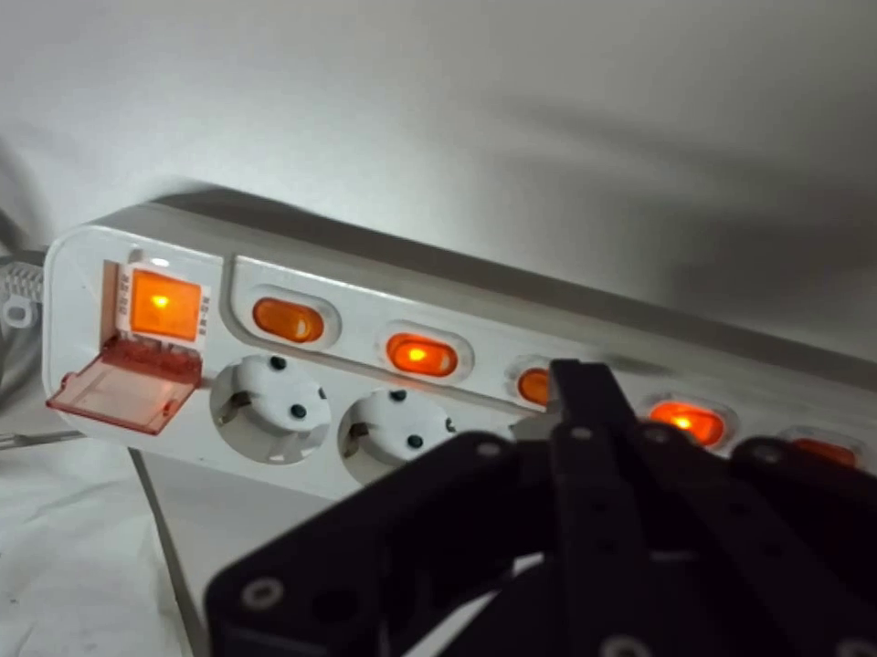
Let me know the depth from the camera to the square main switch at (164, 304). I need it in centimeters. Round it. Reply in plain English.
Along the camera's viewing axis, the square main switch at (164, 304) is 21 cm out.
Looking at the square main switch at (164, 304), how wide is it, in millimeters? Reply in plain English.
The real width of the square main switch at (164, 304) is roughly 22 mm.
